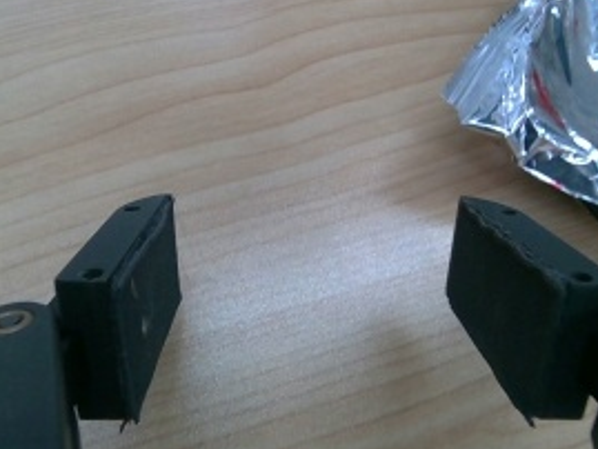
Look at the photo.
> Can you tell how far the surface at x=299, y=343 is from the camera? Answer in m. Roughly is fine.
Approximately 0.12 m.
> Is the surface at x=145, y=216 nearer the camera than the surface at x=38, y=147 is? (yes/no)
Yes
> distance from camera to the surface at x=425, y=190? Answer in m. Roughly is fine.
Its depth is about 0.14 m.
